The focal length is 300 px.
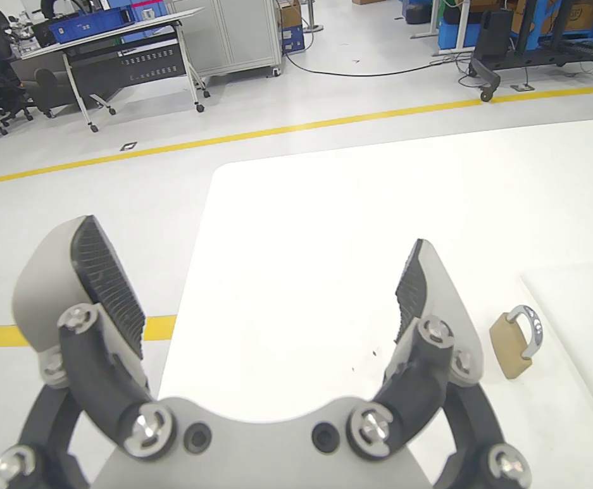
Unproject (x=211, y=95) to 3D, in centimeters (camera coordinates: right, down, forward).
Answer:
(-80.3, -141.8, 274.7)

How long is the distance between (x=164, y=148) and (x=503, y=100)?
2.359m

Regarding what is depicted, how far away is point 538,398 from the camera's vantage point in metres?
0.252

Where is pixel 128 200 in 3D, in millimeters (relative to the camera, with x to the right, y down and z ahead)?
(-1026, -269, 1745)

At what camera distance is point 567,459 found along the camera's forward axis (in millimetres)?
222

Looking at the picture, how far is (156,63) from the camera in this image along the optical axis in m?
2.392

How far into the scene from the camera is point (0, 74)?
2.824 m

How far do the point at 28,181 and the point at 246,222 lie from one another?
2606 millimetres

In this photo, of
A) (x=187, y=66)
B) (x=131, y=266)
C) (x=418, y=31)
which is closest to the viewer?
(x=131, y=266)

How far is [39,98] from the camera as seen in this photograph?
279.4 cm

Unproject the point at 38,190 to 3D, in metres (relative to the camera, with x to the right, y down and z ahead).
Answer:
(-1.841, -0.380, 1.946)

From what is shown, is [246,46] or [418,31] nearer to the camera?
[246,46]

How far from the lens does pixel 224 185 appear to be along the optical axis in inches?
18.96

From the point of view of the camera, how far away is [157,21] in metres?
2.089

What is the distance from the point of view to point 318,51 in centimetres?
324.5

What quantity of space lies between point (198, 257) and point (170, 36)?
2714 mm

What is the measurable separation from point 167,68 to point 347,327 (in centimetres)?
290.7

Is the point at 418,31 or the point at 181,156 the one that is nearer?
the point at 181,156

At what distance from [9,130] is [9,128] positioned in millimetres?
88

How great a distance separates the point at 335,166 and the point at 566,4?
8.119 ft

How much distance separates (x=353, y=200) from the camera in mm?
427

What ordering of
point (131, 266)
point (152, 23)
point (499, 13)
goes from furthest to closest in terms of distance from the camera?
point (152, 23) → point (499, 13) → point (131, 266)

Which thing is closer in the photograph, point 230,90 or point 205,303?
point 205,303
